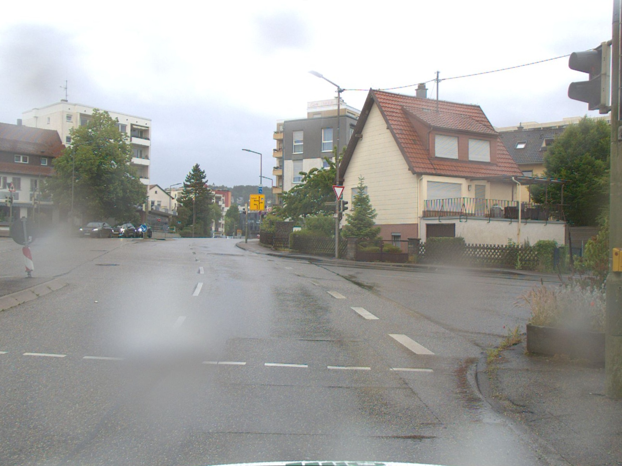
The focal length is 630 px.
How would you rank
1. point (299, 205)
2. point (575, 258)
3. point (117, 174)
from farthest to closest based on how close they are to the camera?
1. point (117, 174)
2. point (299, 205)
3. point (575, 258)

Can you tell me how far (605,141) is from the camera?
39.5 m

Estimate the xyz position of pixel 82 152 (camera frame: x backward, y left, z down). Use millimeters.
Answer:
(-68933, 25211, -8531)

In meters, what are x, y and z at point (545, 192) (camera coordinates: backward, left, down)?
(-41.27, -15.35, -2.53)

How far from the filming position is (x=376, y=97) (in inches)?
1396

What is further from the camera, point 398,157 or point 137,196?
point 137,196

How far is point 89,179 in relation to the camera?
69515mm

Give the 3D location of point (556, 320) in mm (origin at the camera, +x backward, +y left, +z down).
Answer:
(-7508, -2918, 989)

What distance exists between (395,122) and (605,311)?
27.6 m

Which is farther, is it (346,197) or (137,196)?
(137,196)

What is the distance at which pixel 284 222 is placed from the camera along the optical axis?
5286cm

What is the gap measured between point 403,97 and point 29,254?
2670 cm

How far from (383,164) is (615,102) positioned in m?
29.9

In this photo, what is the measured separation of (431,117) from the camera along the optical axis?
3564 cm

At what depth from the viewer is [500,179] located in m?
34.3

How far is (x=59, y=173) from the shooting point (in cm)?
6999

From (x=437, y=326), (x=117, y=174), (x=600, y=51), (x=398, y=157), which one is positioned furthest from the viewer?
(x=117, y=174)

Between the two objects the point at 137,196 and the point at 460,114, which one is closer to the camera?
the point at 460,114

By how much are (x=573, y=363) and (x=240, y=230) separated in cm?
5667

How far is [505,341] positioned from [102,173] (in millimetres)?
68340

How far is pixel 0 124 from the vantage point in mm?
77090

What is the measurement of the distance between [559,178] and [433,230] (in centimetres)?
1285

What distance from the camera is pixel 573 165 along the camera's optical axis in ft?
132
